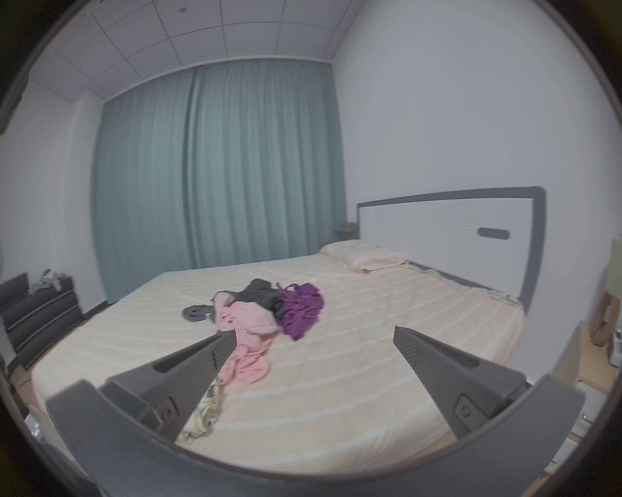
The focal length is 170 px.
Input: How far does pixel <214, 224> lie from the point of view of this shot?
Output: 160.2 cm
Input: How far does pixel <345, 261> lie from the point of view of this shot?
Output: 110.5 cm
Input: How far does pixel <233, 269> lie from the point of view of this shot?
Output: 129.7 cm
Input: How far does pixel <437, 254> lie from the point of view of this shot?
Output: 79.7 cm
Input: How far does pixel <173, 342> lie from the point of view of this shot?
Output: 43.3 cm
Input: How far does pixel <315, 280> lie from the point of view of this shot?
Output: 93.7 cm
